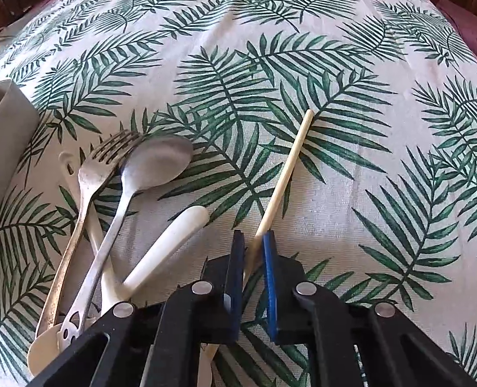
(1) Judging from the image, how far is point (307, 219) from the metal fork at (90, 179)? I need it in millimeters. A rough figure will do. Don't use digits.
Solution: one hundred thirty millimetres
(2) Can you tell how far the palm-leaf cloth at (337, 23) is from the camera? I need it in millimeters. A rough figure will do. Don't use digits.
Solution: two hundred seventeen millimetres
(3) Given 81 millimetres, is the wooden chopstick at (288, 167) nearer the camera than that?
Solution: no
